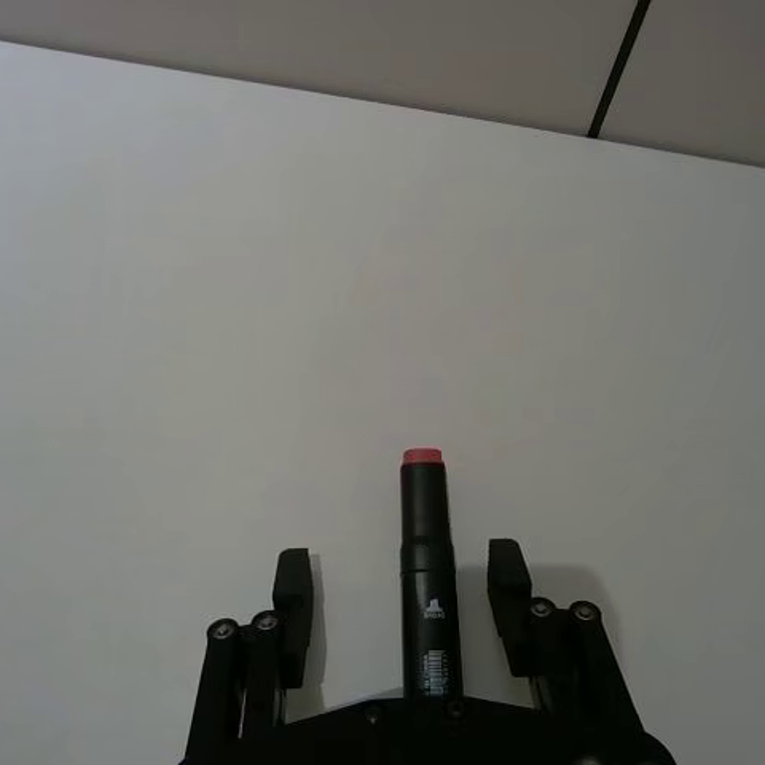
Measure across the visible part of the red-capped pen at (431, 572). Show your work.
True size ~ 1.4 cm
Endpoints: (400, 574), (454, 572)
Size in pixels = sqrt((454 - 400)**2 + (574 - 572)**2) = 54 px
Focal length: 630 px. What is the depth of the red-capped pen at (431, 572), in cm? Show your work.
Distance = focal length * true size / size in pixels = 630 * 1.4 / 54 = 16.3 cm
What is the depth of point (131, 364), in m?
0.228
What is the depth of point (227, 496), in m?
0.205
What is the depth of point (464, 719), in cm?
10.8
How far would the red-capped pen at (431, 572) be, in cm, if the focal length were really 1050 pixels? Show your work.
Distance = focal length * true size / size in pixels = 1050 * 1.4 / 54 = 27.2 cm
